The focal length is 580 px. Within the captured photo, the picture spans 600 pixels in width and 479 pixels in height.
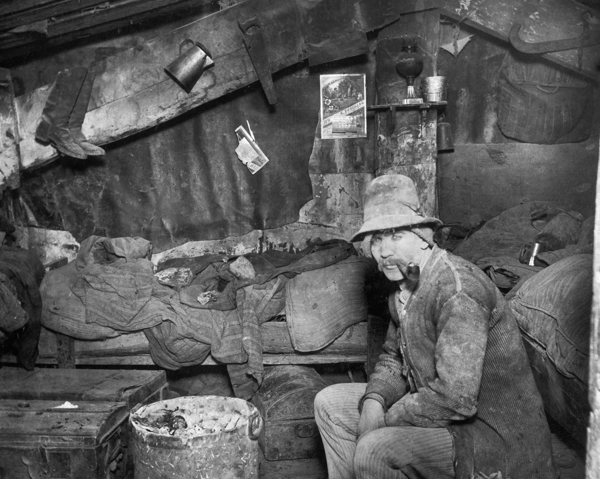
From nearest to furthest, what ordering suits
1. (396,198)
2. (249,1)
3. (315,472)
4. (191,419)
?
1. (396,198)
2. (191,419)
3. (315,472)
4. (249,1)

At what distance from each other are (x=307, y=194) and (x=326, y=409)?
126 inches

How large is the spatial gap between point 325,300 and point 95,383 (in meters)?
1.73

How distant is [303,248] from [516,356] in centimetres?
359

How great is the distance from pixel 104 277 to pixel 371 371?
215 centimetres

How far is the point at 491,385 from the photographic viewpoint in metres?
2.47

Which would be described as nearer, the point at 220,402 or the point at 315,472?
the point at 220,402

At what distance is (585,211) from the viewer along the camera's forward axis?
5.59m

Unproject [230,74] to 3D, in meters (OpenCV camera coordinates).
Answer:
(-0.60, -1.44, 5.11)

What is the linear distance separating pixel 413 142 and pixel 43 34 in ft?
10.9

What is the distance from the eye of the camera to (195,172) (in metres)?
5.77

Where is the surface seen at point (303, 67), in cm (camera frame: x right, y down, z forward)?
(4, -164, 561)

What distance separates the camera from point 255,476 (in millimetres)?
2901

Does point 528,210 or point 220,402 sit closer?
point 220,402

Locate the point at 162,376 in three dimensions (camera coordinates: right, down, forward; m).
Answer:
(-0.97, 0.97, 4.11)

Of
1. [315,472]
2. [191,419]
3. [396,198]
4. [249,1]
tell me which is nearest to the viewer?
[396,198]

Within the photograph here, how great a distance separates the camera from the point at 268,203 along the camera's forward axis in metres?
5.83

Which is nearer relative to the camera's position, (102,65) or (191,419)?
(191,419)

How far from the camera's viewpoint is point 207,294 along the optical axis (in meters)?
4.56

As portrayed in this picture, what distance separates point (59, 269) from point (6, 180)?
44.2 inches

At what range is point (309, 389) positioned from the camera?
3973mm

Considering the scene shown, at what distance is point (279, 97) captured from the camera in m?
5.65

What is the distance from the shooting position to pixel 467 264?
8.41ft
